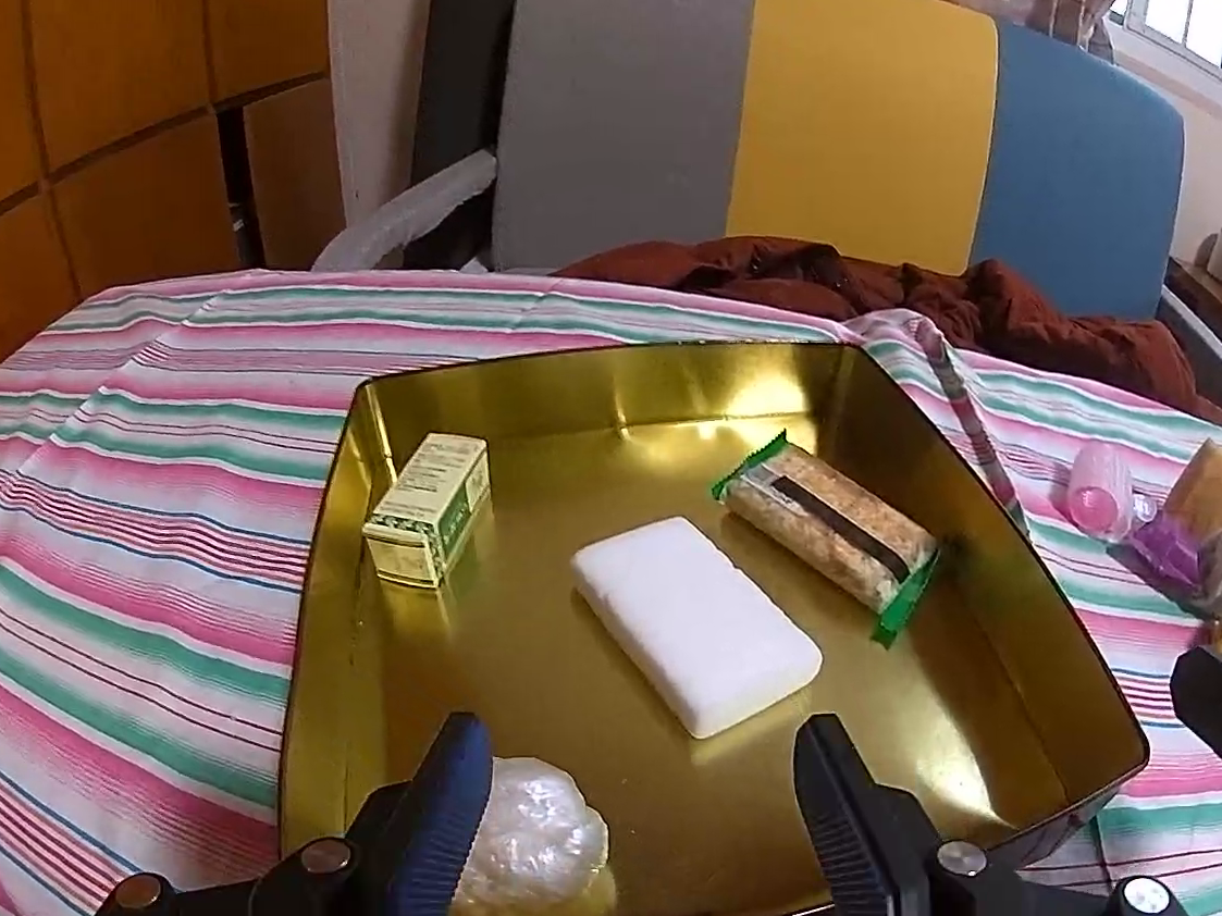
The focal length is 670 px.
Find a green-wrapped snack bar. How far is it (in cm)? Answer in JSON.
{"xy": [829, 533], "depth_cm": 28.9}
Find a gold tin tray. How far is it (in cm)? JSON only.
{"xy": [971, 657], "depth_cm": 26.6}
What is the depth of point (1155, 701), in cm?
25.4
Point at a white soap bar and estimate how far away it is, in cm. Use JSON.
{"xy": [694, 642], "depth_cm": 23.9}
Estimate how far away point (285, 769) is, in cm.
16.1
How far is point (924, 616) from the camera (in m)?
0.282
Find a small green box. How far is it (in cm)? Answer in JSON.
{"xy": [429, 509], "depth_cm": 27.2}
